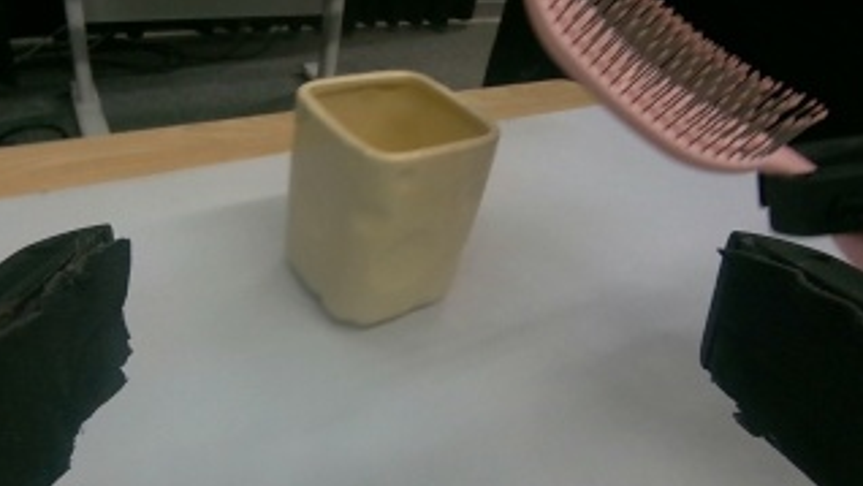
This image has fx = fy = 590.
> From the camera's view, the cream square cup is not on which side of the hairbrush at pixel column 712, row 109: right or left?
(A) left (B) right
(B)
> Poking the hairbrush so it moves away from the image's vertical centre line: left or right side?
(A) left (B) right
(A)
> Would the lens need a longer focus distance for the cream square cup than for the hairbrush?
(A) no (B) yes
(B)
> If a fog effect that thickens with distance were added to this image, which of the cream square cup or the hairbrush would stay more clearly visible?
(A) the cream square cup (B) the hairbrush
(B)
